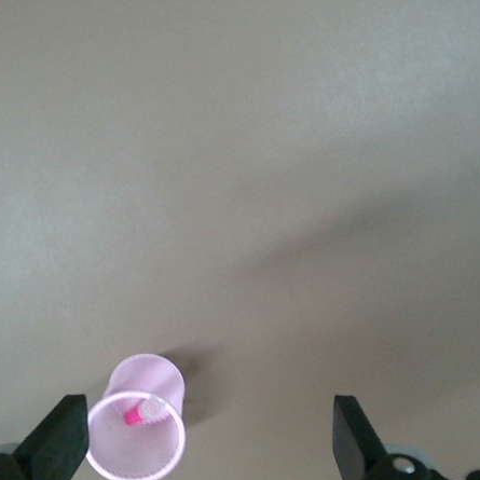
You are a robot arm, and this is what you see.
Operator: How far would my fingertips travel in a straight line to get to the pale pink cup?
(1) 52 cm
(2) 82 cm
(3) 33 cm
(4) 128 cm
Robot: (3) 33 cm
